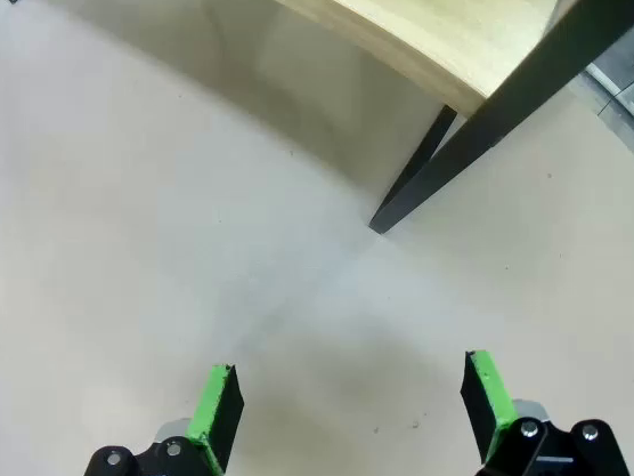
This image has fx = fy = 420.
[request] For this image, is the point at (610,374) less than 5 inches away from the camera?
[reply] nope
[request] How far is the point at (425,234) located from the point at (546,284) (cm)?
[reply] 9.1
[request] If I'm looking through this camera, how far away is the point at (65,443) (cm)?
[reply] 21.0
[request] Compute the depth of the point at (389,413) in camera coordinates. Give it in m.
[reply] 0.226
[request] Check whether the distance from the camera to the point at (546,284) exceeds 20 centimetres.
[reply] yep
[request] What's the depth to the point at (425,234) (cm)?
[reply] 24.4
